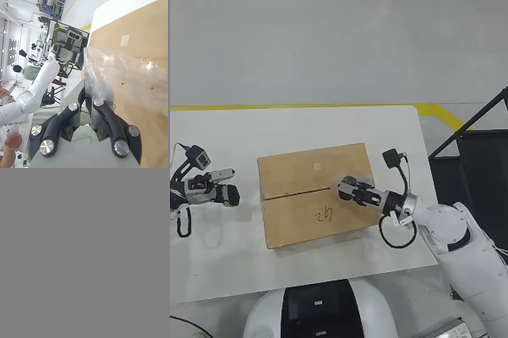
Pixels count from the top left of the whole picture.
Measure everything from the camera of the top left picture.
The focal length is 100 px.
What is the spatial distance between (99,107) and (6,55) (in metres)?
7.010

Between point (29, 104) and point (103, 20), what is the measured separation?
59.7 centimetres

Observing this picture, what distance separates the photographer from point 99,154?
0.057m

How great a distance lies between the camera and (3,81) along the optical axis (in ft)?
18.112

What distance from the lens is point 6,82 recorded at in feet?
18.383

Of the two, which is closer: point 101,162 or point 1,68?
point 101,162

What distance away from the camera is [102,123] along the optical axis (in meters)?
0.080

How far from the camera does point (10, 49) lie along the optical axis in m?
5.348

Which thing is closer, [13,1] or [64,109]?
[64,109]

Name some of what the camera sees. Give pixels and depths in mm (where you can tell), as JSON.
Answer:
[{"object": "tape strip", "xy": [124, 40]}, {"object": "table", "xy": [104, 10], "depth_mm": 524}, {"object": "box", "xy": [145, 36]}]

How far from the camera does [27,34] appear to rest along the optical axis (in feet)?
17.510

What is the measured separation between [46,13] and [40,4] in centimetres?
40.3

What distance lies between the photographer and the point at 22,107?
0.486 meters

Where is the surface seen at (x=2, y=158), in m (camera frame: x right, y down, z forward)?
(-0.489, 0.446, 0.568)

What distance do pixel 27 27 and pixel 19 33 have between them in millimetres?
531

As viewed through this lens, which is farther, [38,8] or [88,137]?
[38,8]

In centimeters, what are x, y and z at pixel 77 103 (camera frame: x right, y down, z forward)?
(-0.7, 1.7, 9.0)

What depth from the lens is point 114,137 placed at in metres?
0.062
